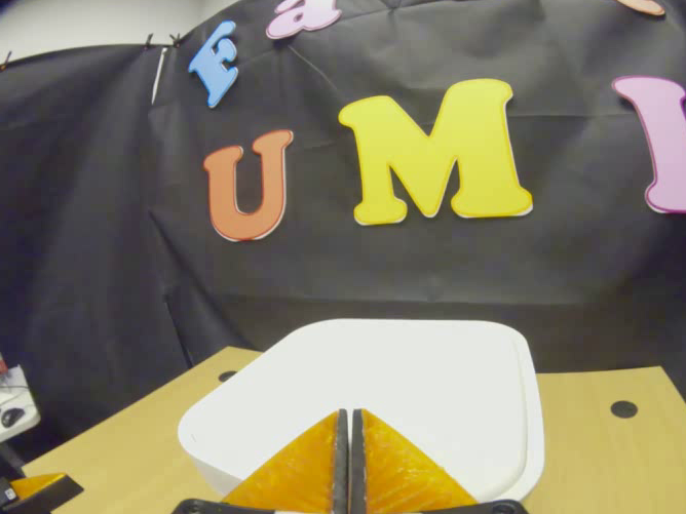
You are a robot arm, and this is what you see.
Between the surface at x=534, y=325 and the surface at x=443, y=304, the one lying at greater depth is the surface at x=443, y=304.
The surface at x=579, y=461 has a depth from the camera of 29 cm.
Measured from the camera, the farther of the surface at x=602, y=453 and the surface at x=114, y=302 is the surface at x=114, y=302.
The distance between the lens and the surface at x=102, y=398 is 80 cm.
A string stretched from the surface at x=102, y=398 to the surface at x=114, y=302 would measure 39 cm.
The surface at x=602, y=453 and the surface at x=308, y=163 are 87 cm apart.
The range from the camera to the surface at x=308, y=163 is 74 cm.
